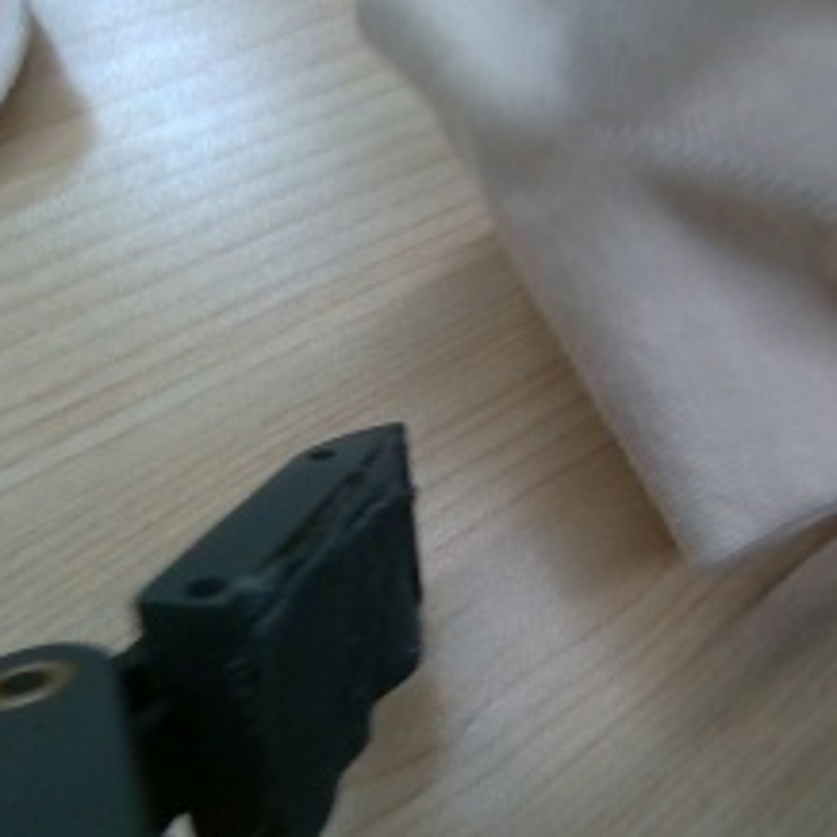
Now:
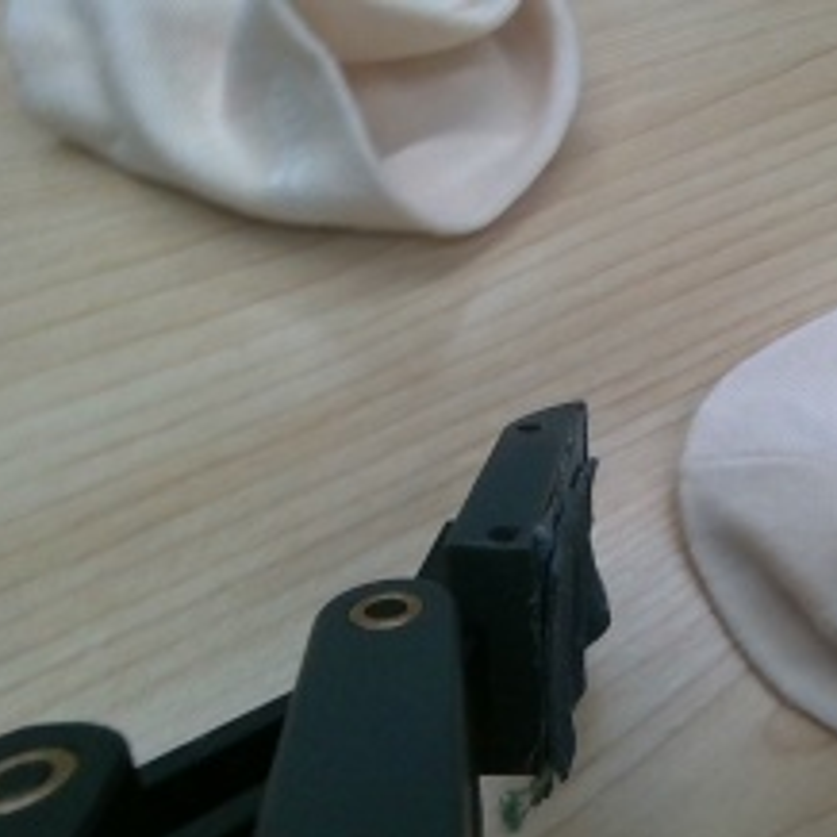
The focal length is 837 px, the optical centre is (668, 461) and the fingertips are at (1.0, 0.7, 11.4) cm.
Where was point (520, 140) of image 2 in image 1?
out of view
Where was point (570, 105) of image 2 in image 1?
[10, 60]
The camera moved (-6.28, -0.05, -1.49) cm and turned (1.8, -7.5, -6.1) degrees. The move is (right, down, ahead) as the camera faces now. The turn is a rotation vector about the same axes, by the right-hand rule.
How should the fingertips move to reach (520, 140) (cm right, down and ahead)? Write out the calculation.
Same point in image 1: out of view, so can't triangulate
Depth ~ 16.7 cm
Right of the camera = (x - centre x) * depth / focal length = (520 - 668) * 16.7 / 837 = -3.0 cm
Down from the camera = (y - centre y) * depth / focal length = (140 - 461) * 16.7 / 837 = -6.4 cm
Offset = (right, down, depth) - fingertips = (-3.0, -6.4, 16.7) - (1.0, 0.7, 11.4) = (-4.0, -7.1, 5.3) cm
Between the fingers? no
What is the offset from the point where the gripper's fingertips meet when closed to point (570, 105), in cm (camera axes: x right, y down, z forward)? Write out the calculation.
Same point in image 1: (10, 60)
Lens distortion: small
Corrected for the turn = (10, 60) rotated by (-1.8, 7.5, 6.1) degrees = (218, 68)
Parallax in x = 218 - 570 = -352 px
Pixels from centre = 218 - 668 = -450 px
Depth = (focal length * move right - pixels from centre * move ahead) / parallax = (837 * (-6.28) - (-450) * (-1.49)) / (-352) = (-5256.36 - 670.5) / (-352) = -5926.86 / (-352) = 16.8 cm
Right of the camera = (x - centre x) * depth / focal length = (570 - 668) * 16.8 / 837 = -2.0 cm
Down from the camera = (y - centre y) * depth / focal length = (105 - 461) * 16.8 / 837 = -7.1 cm
Offset = (right, down, depth) - fingertips = (-2.0, -7.1, 16.8) - (1.0, 0.7, 11.4) = (-3.0, -7.8, 5.4) cm
Between the fingers? no
